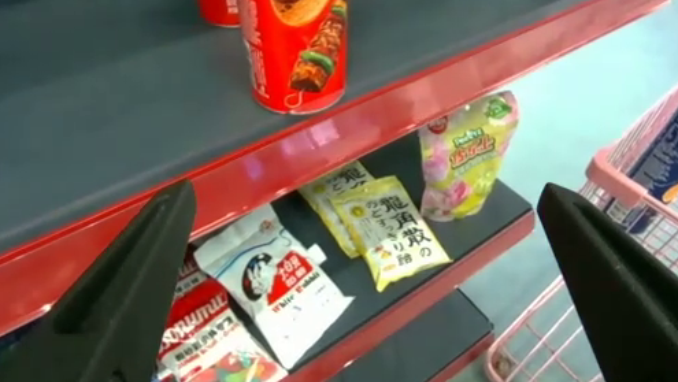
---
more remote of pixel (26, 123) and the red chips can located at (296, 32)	pixel (26, 123)
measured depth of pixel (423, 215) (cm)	77
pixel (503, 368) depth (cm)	101
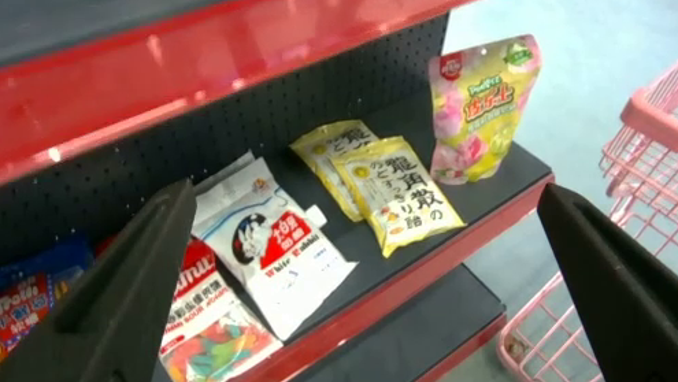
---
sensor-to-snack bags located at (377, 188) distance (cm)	66
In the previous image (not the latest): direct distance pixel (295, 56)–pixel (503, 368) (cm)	97
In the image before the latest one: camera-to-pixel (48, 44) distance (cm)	37
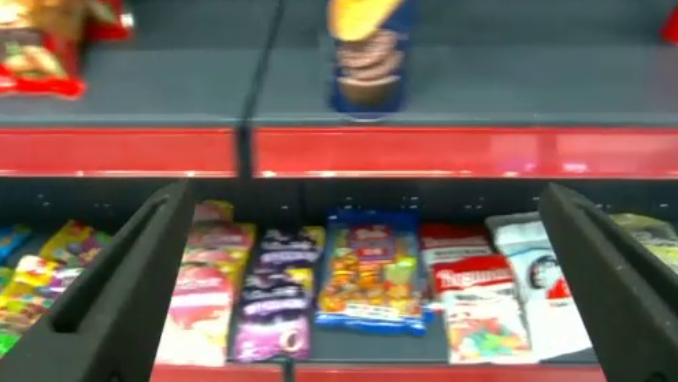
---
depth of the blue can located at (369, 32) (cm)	32
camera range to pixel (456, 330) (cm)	66
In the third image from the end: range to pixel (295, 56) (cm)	27
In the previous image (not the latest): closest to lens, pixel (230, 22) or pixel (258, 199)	pixel (230, 22)
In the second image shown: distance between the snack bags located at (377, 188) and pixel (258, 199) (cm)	17
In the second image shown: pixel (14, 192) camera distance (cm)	53
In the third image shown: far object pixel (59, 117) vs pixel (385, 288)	pixel (385, 288)
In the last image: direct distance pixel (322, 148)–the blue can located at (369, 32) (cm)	10
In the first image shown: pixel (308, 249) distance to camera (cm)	69
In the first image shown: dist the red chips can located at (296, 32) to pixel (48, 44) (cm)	25
